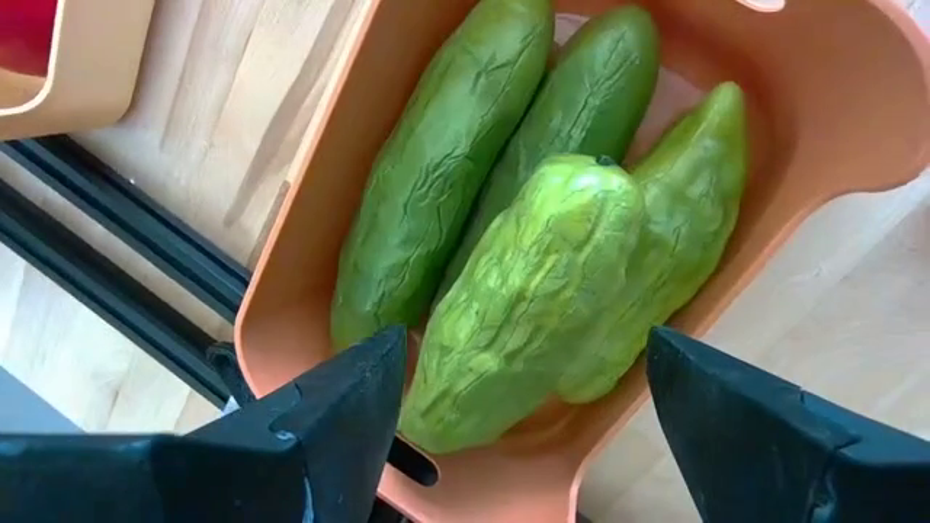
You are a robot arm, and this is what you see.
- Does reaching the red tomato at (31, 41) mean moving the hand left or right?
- left
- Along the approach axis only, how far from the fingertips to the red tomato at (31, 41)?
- approximately 0.14 m
